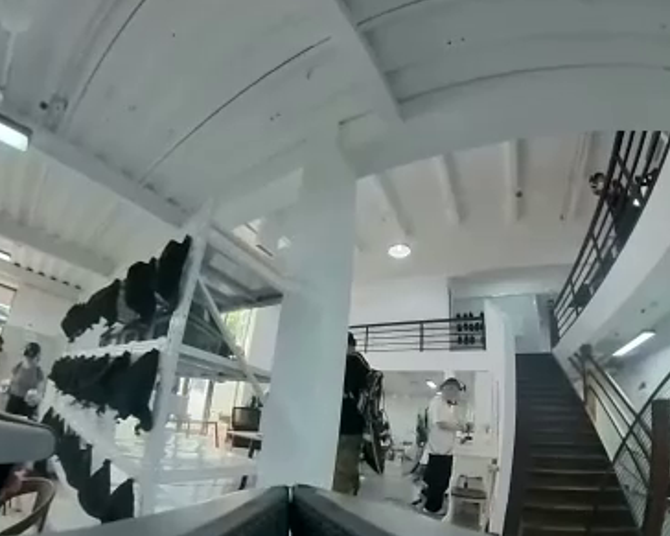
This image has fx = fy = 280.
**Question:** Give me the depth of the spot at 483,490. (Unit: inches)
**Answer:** About 74.0 in

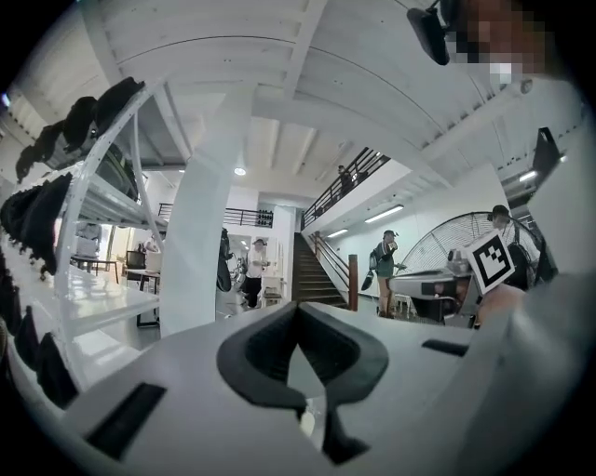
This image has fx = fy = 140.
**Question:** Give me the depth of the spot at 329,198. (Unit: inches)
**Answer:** About 179.5 in

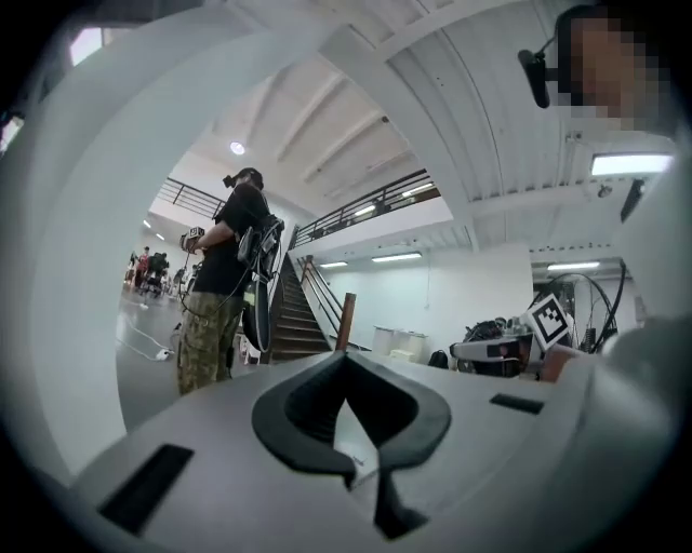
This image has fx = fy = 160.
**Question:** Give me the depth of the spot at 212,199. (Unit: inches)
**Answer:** About 156.3 in

